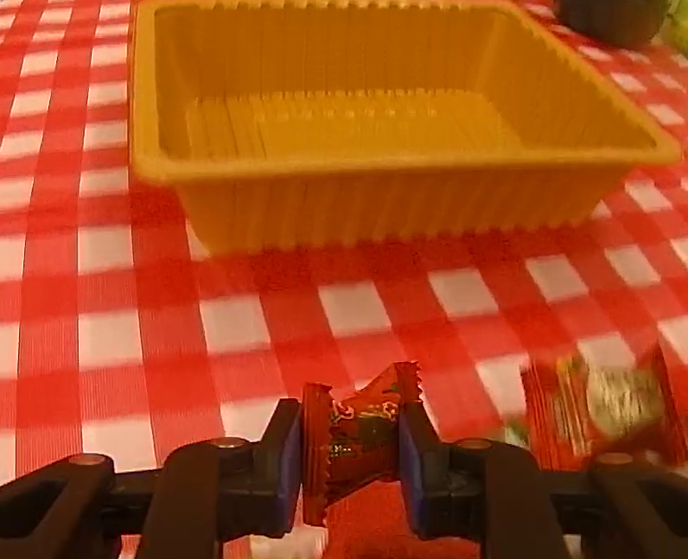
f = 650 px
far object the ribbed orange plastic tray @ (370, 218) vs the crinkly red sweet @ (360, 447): the ribbed orange plastic tray
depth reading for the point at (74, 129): 36.8 cm
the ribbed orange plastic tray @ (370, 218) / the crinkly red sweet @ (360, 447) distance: 17.4 cm
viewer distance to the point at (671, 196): 39.1 cm
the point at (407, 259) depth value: 31.7 cm
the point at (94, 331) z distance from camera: 26.1 cm
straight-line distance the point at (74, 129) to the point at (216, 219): 16.0 cm
